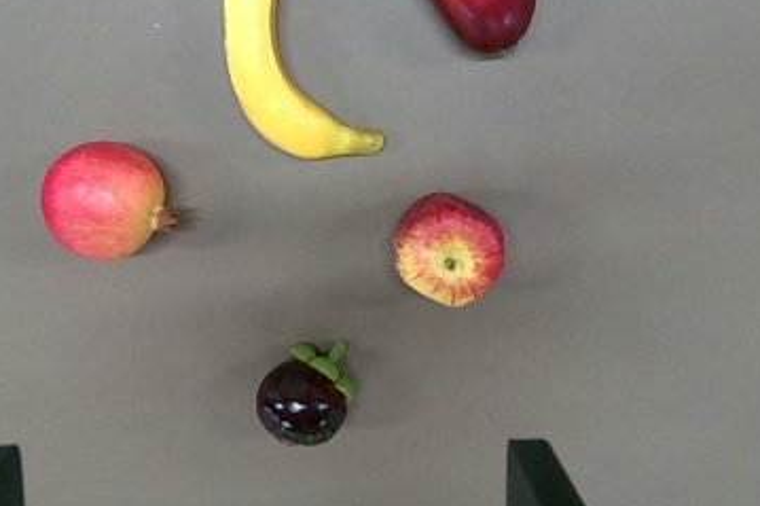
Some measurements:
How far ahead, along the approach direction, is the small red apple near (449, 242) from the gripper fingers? 342 mm
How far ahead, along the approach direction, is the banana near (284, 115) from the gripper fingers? 372 mm
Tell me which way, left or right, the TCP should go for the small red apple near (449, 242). right
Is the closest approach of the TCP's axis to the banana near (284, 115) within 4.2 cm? no
